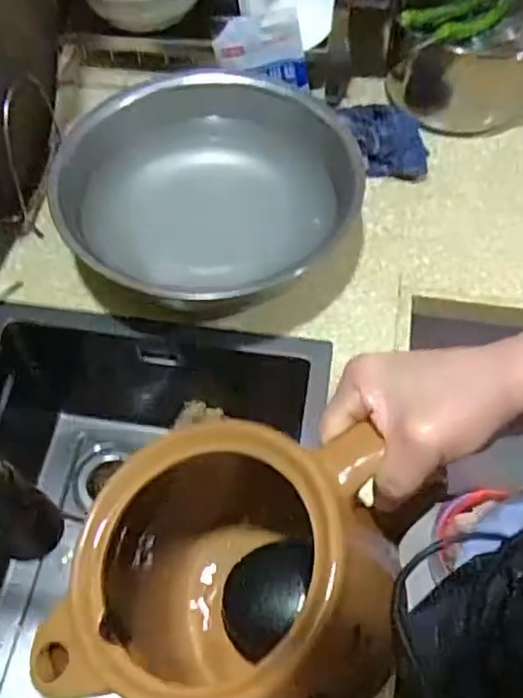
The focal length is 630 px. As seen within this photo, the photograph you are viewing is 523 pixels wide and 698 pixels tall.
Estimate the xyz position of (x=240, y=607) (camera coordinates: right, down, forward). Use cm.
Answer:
(-1.6, 19.7, 45.8)

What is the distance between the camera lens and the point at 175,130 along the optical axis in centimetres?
81.1

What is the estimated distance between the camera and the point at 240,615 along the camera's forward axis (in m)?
0.455

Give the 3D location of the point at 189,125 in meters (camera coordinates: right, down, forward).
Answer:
(-0.091, -0.269, 0.813)

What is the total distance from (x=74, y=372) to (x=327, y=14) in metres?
0.601

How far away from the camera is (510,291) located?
2.493 ft

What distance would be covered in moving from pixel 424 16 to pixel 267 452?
0.666m

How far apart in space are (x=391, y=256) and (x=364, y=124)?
0.179 metres

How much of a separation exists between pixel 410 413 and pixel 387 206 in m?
0.552

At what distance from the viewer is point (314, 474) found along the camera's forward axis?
1.108 ft

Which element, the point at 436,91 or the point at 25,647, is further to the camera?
the point at 436,91

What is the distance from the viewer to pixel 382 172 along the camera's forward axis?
33.21 inches

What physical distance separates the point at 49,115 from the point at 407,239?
0.470 metres

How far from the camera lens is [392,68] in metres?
0.903

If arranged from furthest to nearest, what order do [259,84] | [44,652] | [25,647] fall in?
[259,84] → [25,647] → [44,652]

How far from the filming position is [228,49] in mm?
813

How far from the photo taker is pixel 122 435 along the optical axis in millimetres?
900

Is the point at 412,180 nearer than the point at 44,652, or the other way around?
the point at 44,652

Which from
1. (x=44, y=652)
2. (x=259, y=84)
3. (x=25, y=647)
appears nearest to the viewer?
(x=44, y=652)

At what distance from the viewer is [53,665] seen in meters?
0.332

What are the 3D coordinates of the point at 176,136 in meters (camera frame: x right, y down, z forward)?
(-0.107, -0.256, 0.812)

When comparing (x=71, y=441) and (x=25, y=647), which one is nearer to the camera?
(x=25, y=647)

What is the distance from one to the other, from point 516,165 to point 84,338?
58.8cm
